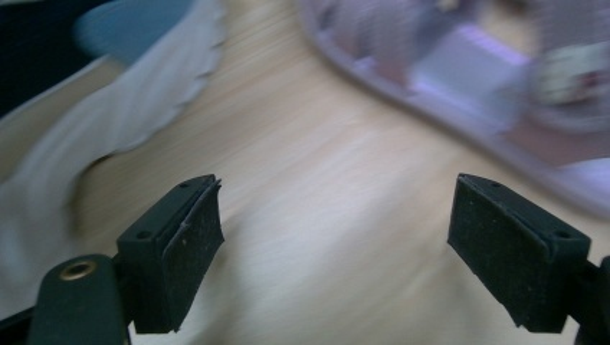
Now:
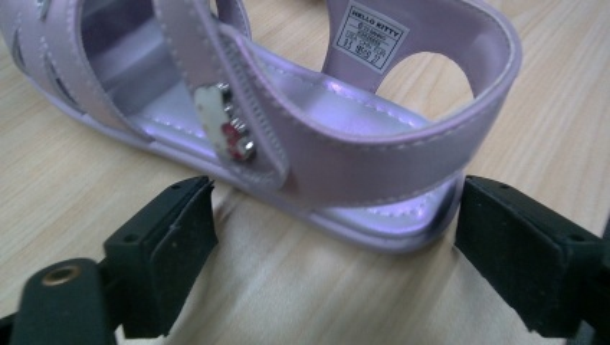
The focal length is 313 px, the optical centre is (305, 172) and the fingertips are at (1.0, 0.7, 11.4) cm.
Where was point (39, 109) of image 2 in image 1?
[300, 59]
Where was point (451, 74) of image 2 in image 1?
out of view
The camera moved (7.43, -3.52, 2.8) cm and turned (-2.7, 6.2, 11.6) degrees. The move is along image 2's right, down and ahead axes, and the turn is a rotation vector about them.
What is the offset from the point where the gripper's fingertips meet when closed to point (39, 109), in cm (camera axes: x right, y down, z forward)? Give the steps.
Same point in image 1: (300, 59)
Lens distortion: small
With the camera's turn undone = (300, 59) rotated by (2.7, -6.2, -11.6) degrees = (241, 48)
Parallax in x = 241 - 39 = 202 px
Pixels from centre = 241 - 305 = -64 px
Depth = (focal length × move right - pixels from centre × move ahead) / parallax = (313 × 7.43 - (-64) × 2.8) / 202 = (2325.59 - (-179.2)) / 202 = 2504.79 / 202 = 12.4 cm
Right of the camera ≈ -10.7 cm
Down from the camera ≈ -2.5 cm
From the fingertips = (right, down, depth) - fingertips = (-10.7, -2.5, 12.4) - (1.0, 0.7, 11.4) = (-11.7, -3.2, 1.0) cm
Is that point where the fingertips would close? no
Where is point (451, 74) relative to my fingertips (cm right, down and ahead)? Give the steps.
Same point in image 1: out of view, so can't triangulate
Depth by eye ≈ 14.0 cm
Right of the camera = (x - centre x) × depth / focal length = (451 - 305) × 14.0 / 313 = 6.5 cm
Down from the camera = (y - centre y) × depth / focal length = (74 - 172) × 14.0 / 313 = -4.4 cm
From the fingertips = (right, down, depth) - fingertips = (6.5, -4.4, 14.0) - (1.0, 0.7, 11.4) = (5.5, -5.1, 2.6) cm
Is that point where the fingertips would close? no
